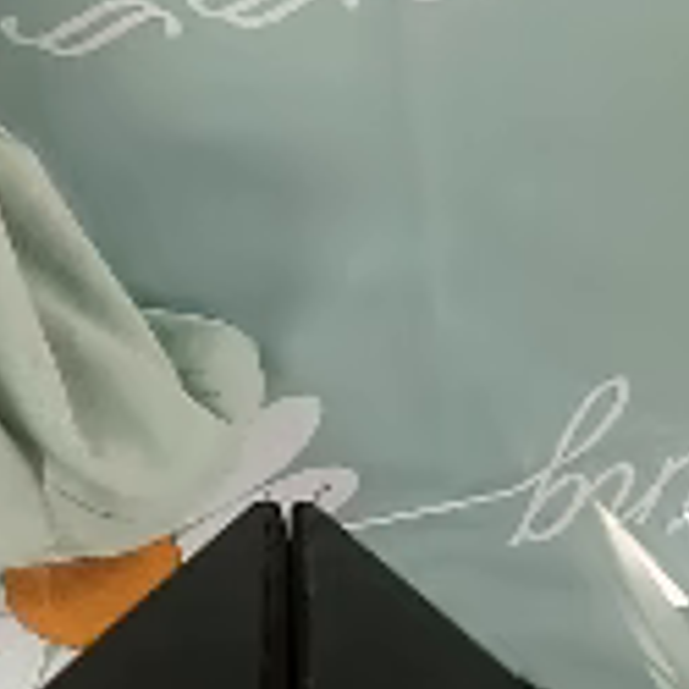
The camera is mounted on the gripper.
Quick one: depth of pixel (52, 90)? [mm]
The camera is 247 millimeters from pixel (52, 90).

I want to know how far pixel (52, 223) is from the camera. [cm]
Maybe 25 centimeters.

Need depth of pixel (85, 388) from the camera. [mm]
265 millimeters from the camera.

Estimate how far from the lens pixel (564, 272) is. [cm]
Its depth is about 28 centimeters.

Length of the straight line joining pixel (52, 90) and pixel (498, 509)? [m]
~0.13 meters

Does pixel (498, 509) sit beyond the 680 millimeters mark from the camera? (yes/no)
No.

